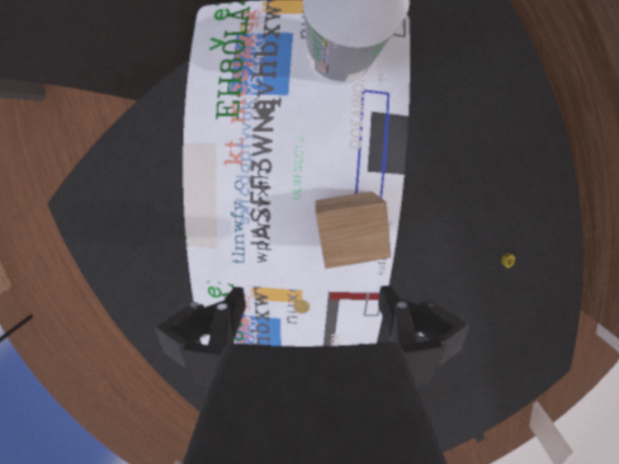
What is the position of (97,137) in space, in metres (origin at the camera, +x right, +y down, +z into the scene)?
(-1.073, -0.439, 0.977)

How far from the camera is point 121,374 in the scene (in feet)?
4.871

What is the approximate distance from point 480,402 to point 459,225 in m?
0.401

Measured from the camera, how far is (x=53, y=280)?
4.148 feet

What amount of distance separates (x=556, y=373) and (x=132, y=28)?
3.990 ft

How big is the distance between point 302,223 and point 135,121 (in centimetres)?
22.5

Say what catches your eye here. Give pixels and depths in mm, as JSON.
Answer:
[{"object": "block", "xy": [353, 230], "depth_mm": 212}, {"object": "nut", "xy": [510, 260], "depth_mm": 277}, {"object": "coin", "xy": [301, 306], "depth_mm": 296}]

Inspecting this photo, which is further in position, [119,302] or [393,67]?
[119,302]

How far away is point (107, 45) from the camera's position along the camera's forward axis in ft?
1.115

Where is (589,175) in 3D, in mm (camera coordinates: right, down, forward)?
(591, -97, 329)

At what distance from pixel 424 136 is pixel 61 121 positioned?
68.82 inches

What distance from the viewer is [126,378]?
1493 millimetres

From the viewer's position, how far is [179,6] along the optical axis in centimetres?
37.2

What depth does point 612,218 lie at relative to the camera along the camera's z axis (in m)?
0.297

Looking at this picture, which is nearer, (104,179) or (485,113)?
(485,113)

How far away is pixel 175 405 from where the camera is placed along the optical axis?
5.038ft

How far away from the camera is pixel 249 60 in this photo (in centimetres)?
21.9

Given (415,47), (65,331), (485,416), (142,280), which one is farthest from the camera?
(65,331)
